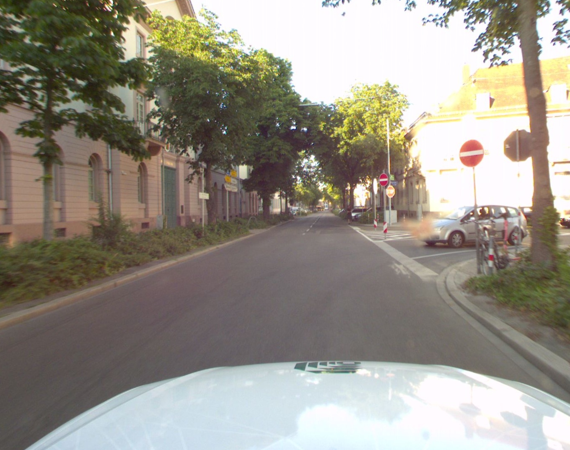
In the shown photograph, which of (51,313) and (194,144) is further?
(194,144)

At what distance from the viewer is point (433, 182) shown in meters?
32.4

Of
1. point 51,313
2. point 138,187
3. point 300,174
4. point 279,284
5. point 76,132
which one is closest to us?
point 51,313

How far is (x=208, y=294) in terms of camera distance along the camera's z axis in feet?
25.5

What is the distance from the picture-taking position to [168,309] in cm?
672

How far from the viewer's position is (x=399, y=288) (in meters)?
7.26

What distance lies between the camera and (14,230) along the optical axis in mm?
15926

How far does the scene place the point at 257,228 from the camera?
106ft

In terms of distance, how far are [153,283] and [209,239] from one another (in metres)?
9.00

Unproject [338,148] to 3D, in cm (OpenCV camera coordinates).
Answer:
(590, -823, 4320)

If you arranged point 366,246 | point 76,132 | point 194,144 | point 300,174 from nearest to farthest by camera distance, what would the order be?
point 76,132
point 366,246
point 194,144
point 300,174

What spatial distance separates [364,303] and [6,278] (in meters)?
6.55

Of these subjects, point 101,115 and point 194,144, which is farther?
point 194,144

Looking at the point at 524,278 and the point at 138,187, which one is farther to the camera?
the point at 138,187

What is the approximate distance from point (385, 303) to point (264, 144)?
2942cm

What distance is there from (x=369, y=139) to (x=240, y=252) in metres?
19.8

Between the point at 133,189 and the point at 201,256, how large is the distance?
11232 millimetres

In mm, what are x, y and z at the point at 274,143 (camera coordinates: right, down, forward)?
(-736, -6817, 34419)

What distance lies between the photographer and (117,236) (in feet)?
45.4

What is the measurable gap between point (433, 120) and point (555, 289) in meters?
30.6

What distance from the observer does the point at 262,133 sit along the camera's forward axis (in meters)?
39.5

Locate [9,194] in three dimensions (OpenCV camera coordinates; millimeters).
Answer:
(-9952, -1137, 15867)

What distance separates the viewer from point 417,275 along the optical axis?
27.9 feet
